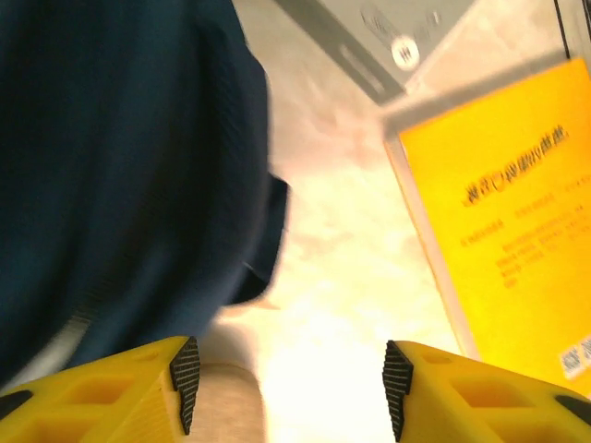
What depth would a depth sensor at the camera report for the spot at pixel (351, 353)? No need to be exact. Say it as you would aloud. two hundred nineteen millimetres
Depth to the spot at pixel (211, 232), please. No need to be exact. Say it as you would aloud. one hundred thirty-seven millimetres
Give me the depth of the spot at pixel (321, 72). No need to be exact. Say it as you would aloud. two hundred six millimetres
